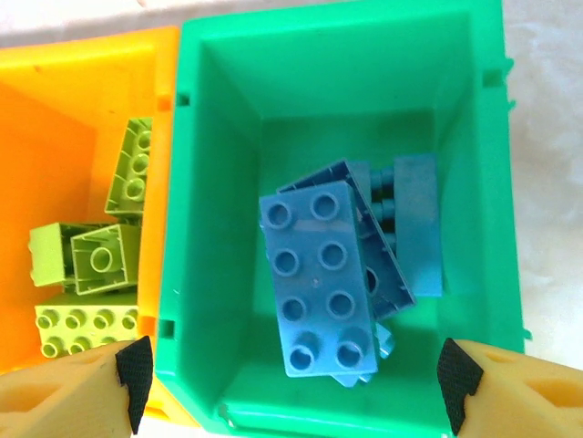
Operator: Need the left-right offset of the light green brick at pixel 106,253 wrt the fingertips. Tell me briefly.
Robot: Best guess: 4.0 in to the left.
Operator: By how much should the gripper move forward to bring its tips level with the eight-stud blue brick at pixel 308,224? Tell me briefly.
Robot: Something like 1.6 in.
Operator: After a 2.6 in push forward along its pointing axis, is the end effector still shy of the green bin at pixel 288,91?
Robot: Yes
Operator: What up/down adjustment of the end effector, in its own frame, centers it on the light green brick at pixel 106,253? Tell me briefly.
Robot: Go 1.0 in down.
